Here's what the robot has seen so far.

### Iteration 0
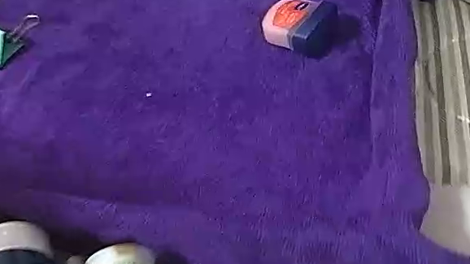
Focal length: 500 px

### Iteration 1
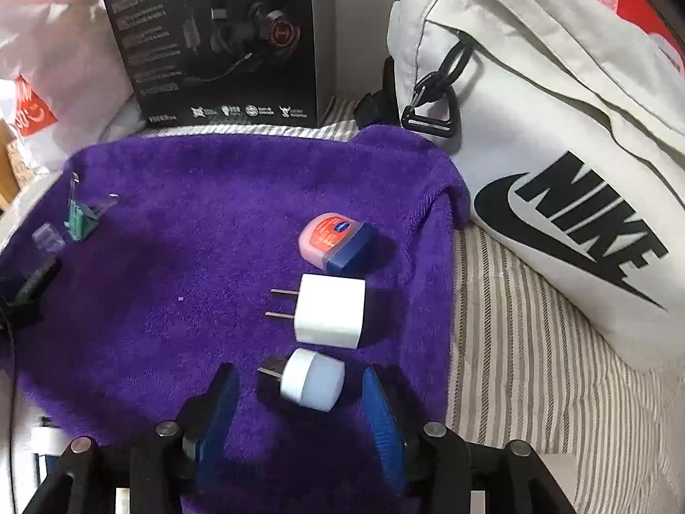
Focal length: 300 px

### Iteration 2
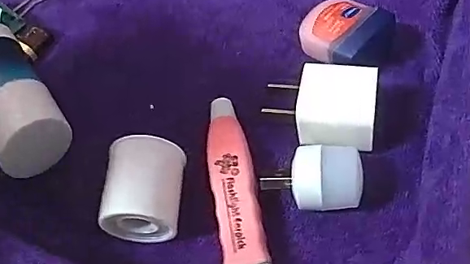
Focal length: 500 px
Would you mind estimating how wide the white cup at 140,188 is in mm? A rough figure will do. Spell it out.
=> Twenty-eight millimetres
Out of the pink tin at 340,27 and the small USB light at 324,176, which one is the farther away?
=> The pink tin
